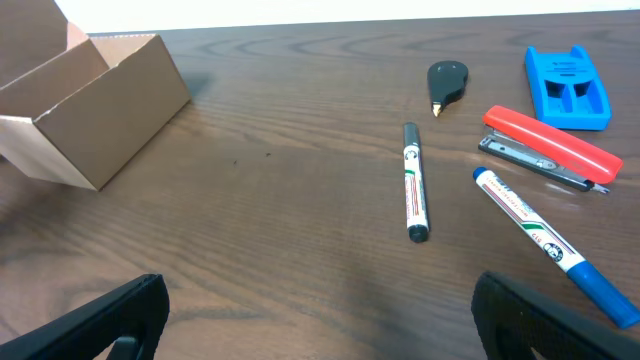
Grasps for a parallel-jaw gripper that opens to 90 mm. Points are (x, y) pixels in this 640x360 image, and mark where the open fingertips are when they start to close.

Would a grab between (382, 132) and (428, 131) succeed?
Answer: No

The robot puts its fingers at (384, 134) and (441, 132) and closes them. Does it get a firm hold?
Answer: No

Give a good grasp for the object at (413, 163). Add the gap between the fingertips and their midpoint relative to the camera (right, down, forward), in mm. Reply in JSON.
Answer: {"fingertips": [[392, 177], [433, 176]], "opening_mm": 36, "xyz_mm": [88, -1, 296]}

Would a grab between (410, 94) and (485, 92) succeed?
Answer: Yes

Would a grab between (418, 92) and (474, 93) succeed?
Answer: Yes

